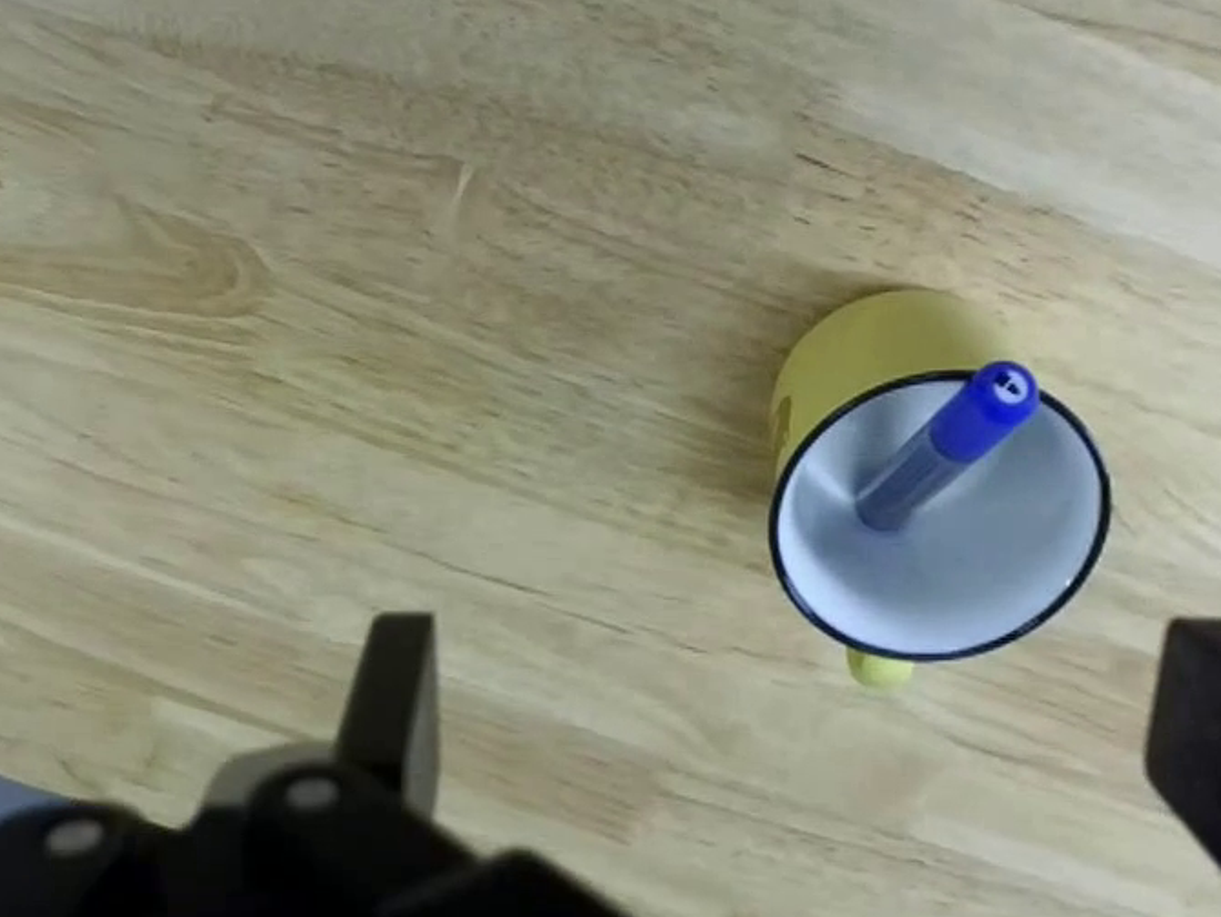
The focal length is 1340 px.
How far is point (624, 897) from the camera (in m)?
0.586
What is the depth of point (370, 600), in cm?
52.1
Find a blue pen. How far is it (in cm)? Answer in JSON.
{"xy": [995, 401], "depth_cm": 34.2}
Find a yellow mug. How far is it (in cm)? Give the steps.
Pixel: (923, 593)
Opposite edges: (797, 347), (1034, 627)
Size in the image = √((1034 - 797)² + (627 - 347)²) = 367 px
True size ≈ 11.3 cm
Distance = focal length × true size / size in the image = 1340 × 11.3 / 367 = 41.3 cm
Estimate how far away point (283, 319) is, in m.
0.467
